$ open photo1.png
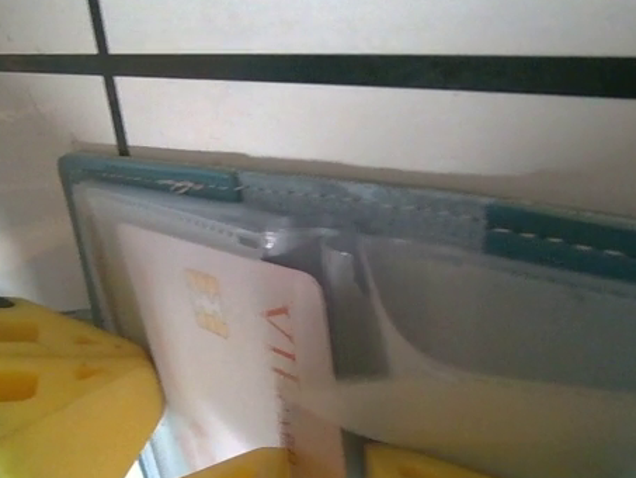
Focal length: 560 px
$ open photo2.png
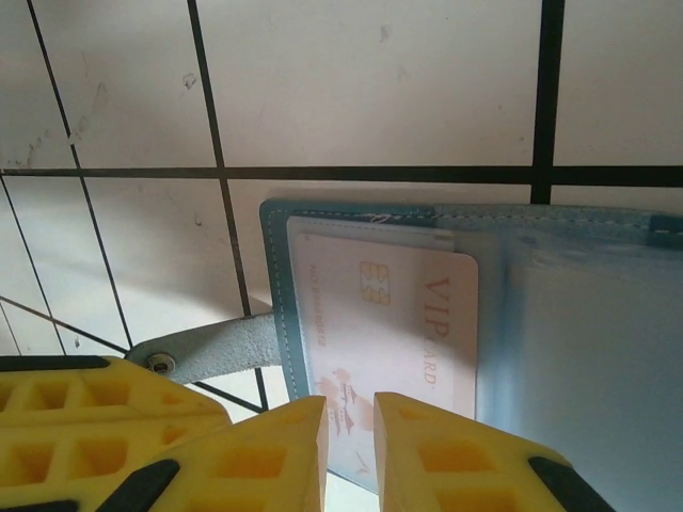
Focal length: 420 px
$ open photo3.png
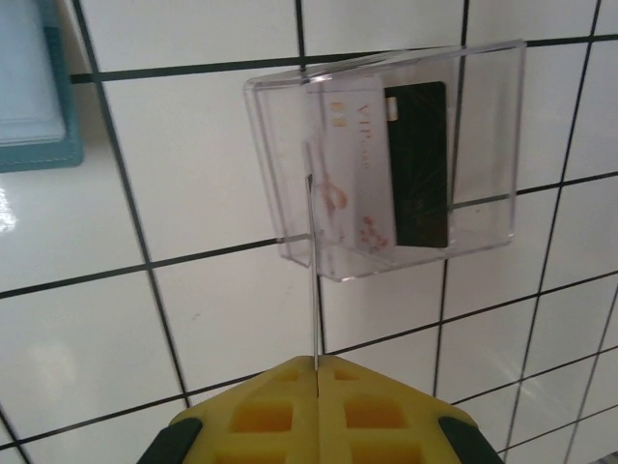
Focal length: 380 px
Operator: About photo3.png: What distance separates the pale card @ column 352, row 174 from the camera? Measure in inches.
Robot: about 7.6 inches
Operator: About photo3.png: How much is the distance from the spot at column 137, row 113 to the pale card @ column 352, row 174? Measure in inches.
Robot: about 4.4 inches
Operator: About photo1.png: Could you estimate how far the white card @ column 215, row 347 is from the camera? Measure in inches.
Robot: about 4.3 inches
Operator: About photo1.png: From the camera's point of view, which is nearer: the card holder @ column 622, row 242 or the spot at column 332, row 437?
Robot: the card holder @ column 622, row 242
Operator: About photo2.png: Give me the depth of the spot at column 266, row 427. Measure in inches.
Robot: about 2.9 inches
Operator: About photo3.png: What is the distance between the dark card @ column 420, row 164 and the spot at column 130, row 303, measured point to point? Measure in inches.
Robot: about 7.0 inches
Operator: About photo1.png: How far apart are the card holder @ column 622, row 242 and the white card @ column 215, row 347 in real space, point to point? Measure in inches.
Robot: about 3.0 inches
